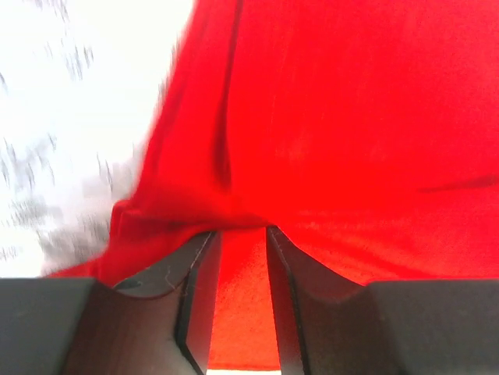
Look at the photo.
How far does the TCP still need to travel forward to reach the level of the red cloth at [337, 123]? 0.5 in
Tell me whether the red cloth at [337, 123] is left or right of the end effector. right
